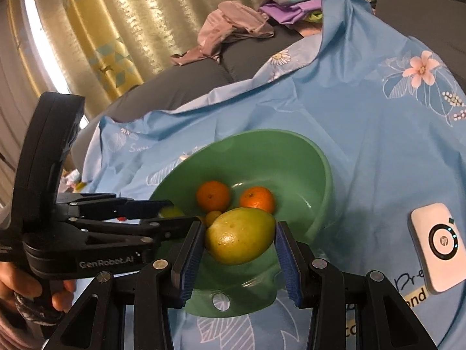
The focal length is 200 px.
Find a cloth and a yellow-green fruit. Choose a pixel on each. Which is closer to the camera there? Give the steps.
Cloth: pixel (233, 22), depth: about 48.5 cm
Yellow-green fruit: pixel (240, 235), depth: about 10.4 cm
Comparison: 10.4 < 48.5
Answer: yellow-green fruit
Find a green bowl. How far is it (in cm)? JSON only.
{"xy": [280, 161], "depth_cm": 24.5}
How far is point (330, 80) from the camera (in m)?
0.458
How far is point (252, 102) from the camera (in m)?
0.518
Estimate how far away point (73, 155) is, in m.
0.655
